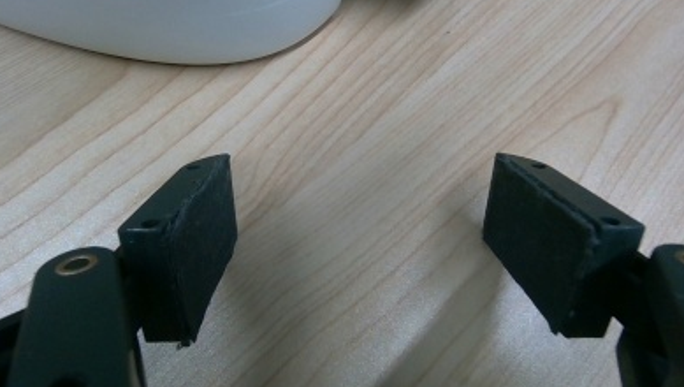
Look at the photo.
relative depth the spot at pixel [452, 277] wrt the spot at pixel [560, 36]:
-3.8 cm
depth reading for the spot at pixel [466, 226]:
10.5 cm
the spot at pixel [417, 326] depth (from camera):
9.4 cm
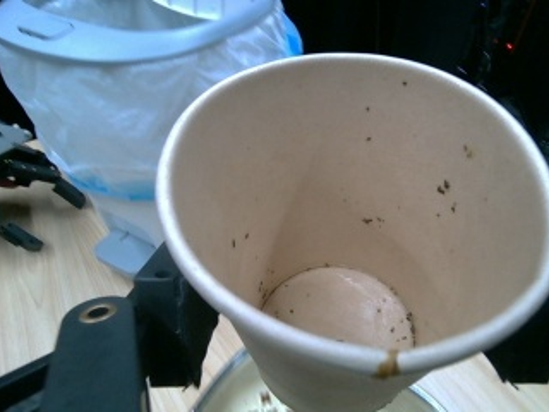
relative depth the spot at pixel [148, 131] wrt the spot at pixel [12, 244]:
-15.5 cm
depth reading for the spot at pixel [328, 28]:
156.3 cm
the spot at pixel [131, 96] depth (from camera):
25.2 cm
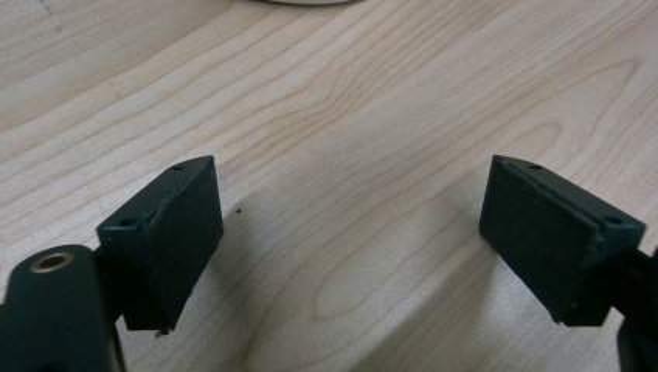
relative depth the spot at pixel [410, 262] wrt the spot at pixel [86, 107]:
-2.2 cm
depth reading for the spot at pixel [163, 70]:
12.5 cm
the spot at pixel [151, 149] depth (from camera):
11.1 cm
